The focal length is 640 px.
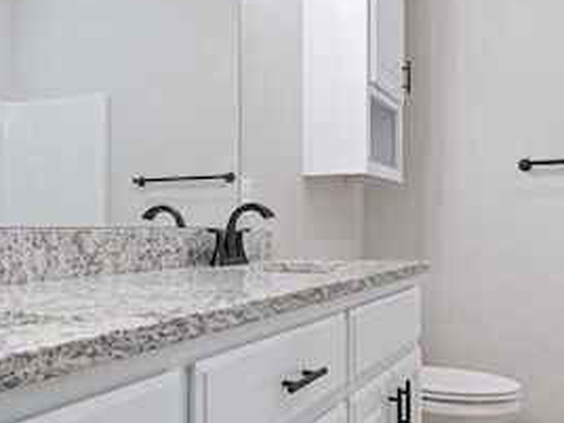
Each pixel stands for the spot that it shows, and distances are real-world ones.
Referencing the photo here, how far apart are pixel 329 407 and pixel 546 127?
6.14ft

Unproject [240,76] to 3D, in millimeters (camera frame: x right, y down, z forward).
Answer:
(-120, -400, 1896)

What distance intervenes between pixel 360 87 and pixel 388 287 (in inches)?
38.2

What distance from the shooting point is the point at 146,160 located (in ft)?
5.12

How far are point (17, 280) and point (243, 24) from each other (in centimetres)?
108

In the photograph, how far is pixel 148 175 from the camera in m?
1.57

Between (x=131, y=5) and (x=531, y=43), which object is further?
(x=531, y=43)

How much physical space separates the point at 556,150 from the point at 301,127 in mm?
1060

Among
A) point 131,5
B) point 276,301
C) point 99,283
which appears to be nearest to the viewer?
point 276,301

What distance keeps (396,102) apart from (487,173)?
522mm

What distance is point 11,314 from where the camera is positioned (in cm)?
77

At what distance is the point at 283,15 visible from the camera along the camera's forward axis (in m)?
2.18

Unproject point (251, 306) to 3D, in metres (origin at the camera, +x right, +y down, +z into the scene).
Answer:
(-0.04, 0.13, 0.84)

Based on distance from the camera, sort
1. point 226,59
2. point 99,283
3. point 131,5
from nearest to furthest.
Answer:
point 99,283, point 131,5, point 226,59

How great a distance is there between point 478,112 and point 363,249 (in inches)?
30.6

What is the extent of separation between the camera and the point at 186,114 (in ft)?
5.52

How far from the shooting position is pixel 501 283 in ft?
8.57

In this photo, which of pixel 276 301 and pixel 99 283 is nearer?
pixel 276 301

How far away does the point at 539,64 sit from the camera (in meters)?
2.57

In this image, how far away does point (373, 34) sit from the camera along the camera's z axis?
2224 mm

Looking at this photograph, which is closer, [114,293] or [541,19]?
[114,293]

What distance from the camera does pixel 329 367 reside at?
1.10 meters

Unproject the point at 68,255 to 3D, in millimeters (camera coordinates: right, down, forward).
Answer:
(-426, 89, 1281)
